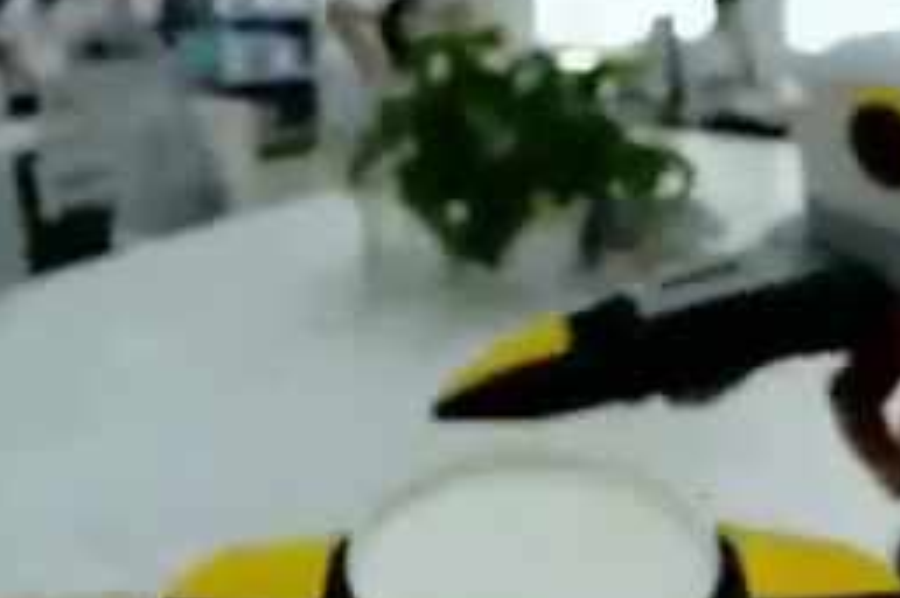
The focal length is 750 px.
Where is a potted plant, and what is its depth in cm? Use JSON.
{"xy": [502, 145], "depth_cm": 74.3}
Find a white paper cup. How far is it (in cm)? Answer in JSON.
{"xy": [534, 585], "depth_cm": 8.9}
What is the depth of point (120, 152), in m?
1.648
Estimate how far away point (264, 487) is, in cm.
50.4
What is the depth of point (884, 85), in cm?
15.5
